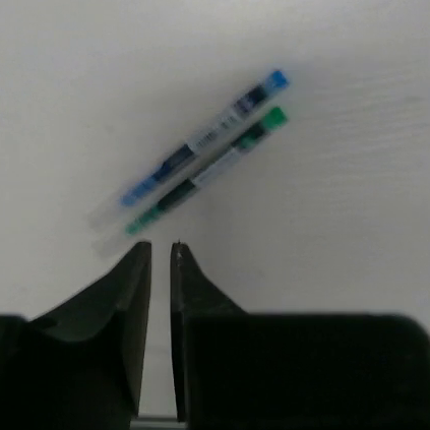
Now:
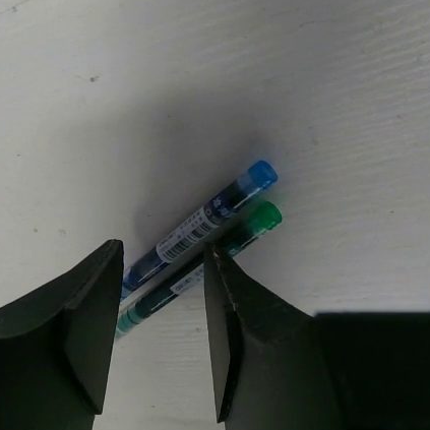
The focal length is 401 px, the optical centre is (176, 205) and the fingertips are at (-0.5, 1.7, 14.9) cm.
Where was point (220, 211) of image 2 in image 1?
[245, 107]
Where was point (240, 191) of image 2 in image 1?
[262, 92]
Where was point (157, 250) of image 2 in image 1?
[189, 142]
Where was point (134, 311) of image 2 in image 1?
[157, 206]
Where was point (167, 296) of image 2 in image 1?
[188, 191]
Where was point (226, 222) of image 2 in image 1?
[248, 118]
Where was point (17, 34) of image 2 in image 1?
out of view
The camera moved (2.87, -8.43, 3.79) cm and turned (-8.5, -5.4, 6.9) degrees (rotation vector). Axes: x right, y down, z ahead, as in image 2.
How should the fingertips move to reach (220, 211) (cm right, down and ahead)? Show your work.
Match in image 1: (245, 107)
Lens distortion: small
Corrected for the turn = (245, 107) rotated by (8.5, 5.4, -6.9) degrees = (272, 28)
Parallax in y = 28 - 211 = -183 px
Pixels from centre = 28 - 205 = -177 px
Depth = (focal length * move down - pixels from centre * move ahead) / parallax = (401 * (-8.43) - (-177) * 3.79) / (-183) = (-3380.43 - (-670.83)) / (-183) = -2709.6 / (-183) = 14.8 cm
Right of the camera = (x - centre x) * depth / focal length = (220 - 176) * 14.8 / 401 = 1.6 cm
Down from the camera = (y - centre y) * depth / focal length = (211 - 205) * 14.8 / 401 = 0.2 cm
Offset = (right, down, depth) - fingertips = (1.6, 0.2, 14.8) - (-0.5, 1.7, 14.9) = (2.1, -1.5, -0.1) cm
If I closed now, would that point be between the fingertips? maybe
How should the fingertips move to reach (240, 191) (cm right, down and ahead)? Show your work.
Match in image 1: (262, 92)
Lens distortion: small
Corrected for the turn = (262, 92) rotated by (8.5, 5.4, -6.9) degrees = (289, 8)
Parallax in y = 8 - 191 = -183 px
Pixels from centre = 8 - 205 = -197 px
Depth = (focal length * move down - pixels from centre * move ahead) / parallax = (401 * (-8.43) - (-197) * 3.79) / (-183) = (-3380.43 - (-746.63)) / (-183) = -2633.8 / (-183) = 14.4 cm
Right of the camera = (x - centre x) * depth / focal length = (240 - 176) * 14.4 / 401 = 2.3 cm
Down from the camera = (y - centre y) * depth / focal length = (191 - 205) * 14.4 / 401 = -0.5 cm
Offset = (right, down, depth) - fingertips = (2.3, -0.5, 14.4) - (-0.5, 1.7, 14.9) = (2.8, -2.2, -0.5) cm
If I closed now, would that point be between the fingertips? maybe
